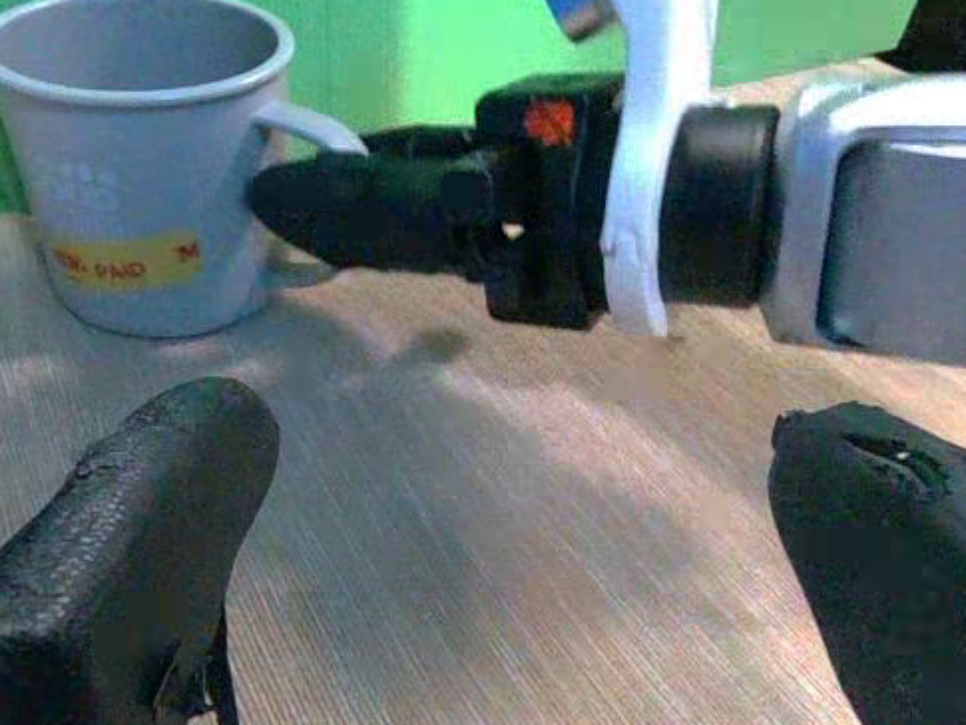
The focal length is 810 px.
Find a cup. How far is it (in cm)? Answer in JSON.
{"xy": [148, 150], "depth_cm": 20.2}
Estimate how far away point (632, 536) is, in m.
0.212
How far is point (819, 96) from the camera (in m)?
0.162
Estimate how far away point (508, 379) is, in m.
0.251
